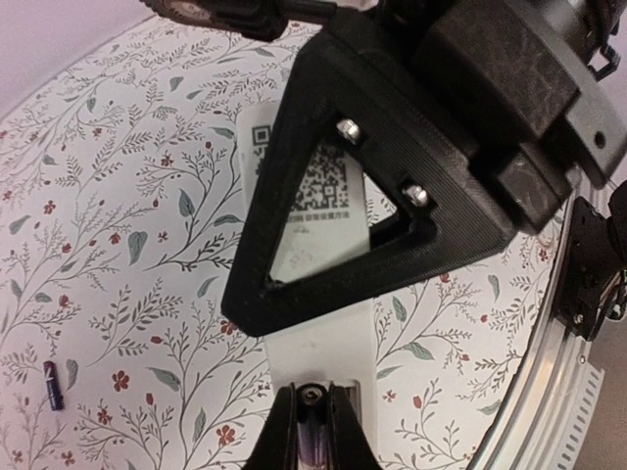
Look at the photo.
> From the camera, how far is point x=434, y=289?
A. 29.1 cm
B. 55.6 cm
A
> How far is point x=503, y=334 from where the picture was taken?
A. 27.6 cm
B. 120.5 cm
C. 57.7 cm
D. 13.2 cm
A
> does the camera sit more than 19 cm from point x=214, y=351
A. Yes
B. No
A
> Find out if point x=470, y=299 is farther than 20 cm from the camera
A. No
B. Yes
B
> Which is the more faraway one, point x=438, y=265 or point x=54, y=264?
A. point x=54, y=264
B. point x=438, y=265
A
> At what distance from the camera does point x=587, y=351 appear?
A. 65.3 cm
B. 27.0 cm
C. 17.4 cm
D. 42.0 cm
B
